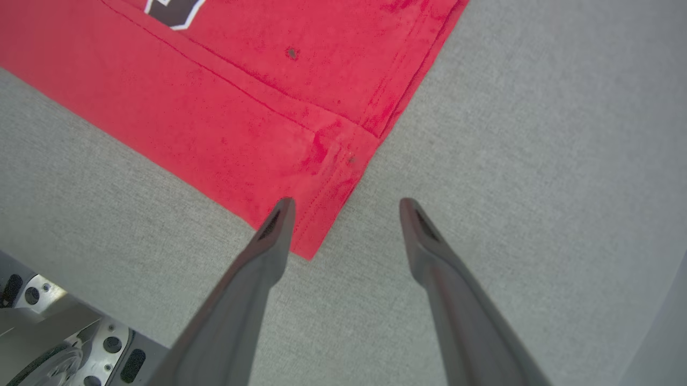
Q: i need the depth for the point at <388, 37>
Give it in cm.
A: It's about 17.6 cm away.
Q: What's the z-distance of the point at <181, 206> from the camera? Give it in cm.
A: 17.6 cm.
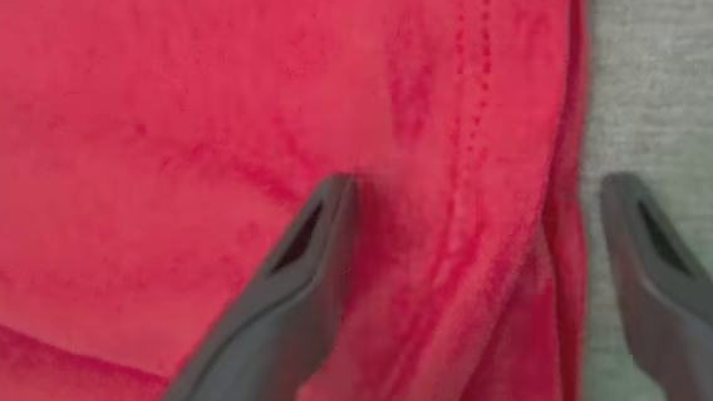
Q: i need the depth for the point at <91, 396>
Give it in cm.
A: It's about 15.8 cm away.
Q: What's the z-distance of the point at <198, 370> from the camera? Give it in cm.
A: 7.6 cm.
